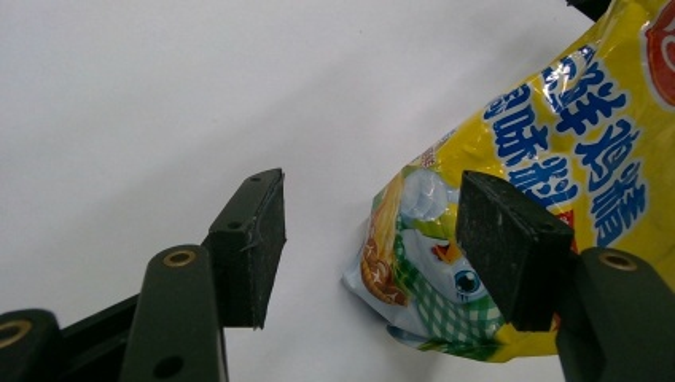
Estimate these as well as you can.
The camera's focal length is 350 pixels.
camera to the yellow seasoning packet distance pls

It's about 12.0 cm away.

